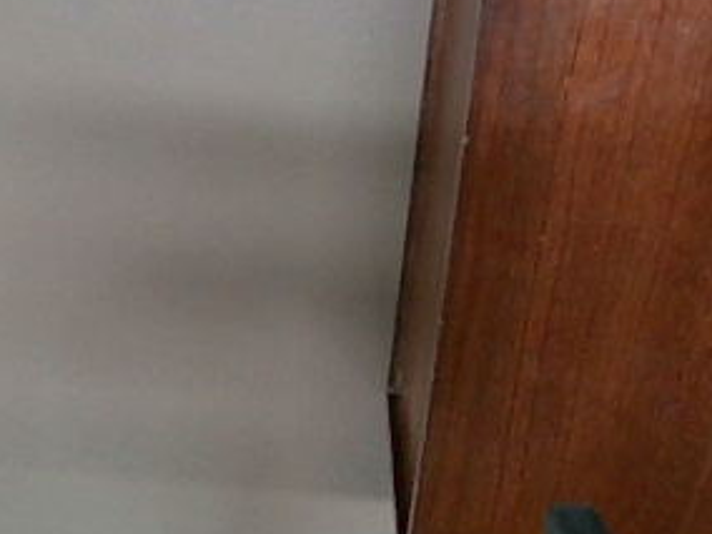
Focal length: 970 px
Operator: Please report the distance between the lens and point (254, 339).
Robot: Close to 64.9cm.
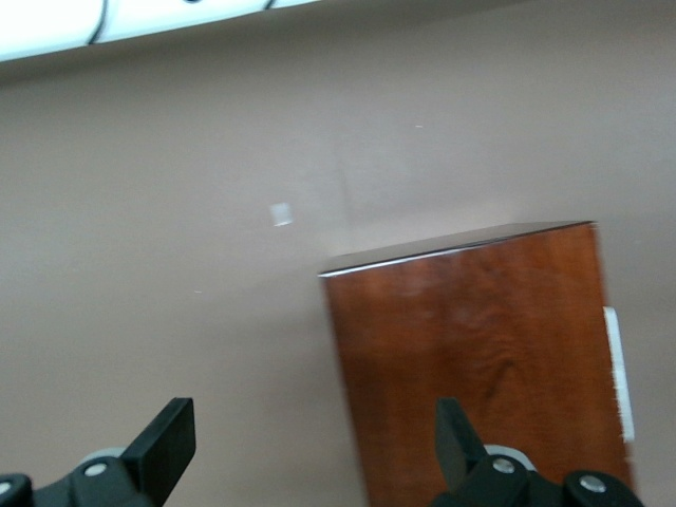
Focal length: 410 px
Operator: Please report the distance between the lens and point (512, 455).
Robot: Close to 10.8cm.
